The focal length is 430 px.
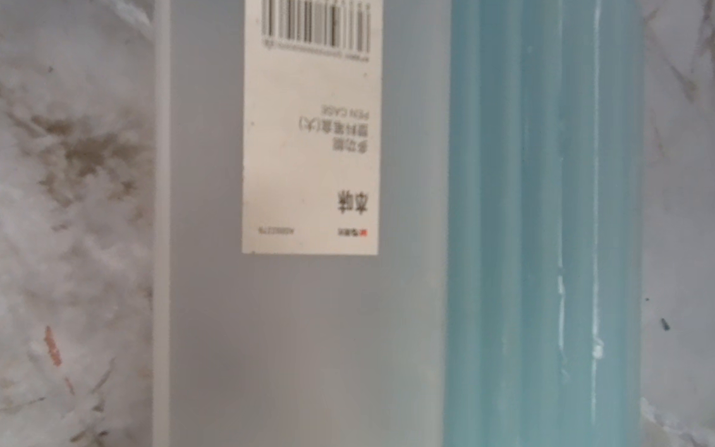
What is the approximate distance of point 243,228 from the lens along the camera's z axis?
0.284 ft

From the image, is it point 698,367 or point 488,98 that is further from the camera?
point 698,367

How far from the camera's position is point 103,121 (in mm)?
94

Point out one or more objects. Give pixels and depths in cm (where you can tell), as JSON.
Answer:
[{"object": "frosted clear case", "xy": [297, 342]}, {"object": "ribbed light-blue case", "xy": [540, 276], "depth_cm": 13.7}]

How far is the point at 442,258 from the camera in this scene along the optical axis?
0.117 m

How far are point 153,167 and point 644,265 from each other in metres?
0.182

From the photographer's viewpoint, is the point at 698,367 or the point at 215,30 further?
the point at 698,367

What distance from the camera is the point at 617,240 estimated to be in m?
0.151

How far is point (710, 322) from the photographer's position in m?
0.211

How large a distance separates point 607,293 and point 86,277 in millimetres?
149

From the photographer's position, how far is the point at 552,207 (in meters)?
0.139

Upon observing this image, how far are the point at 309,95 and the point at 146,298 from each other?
60mm

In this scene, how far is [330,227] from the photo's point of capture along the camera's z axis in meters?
0.098

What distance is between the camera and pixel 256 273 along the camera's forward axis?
8.8 cm

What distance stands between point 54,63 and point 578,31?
142mm

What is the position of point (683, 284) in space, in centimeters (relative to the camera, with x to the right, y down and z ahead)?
(12.2, 2.4, 20.2)

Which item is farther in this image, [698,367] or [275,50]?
[698,367]

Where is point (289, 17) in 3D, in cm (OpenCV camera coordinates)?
(-1.6, -4.1, 9.4)
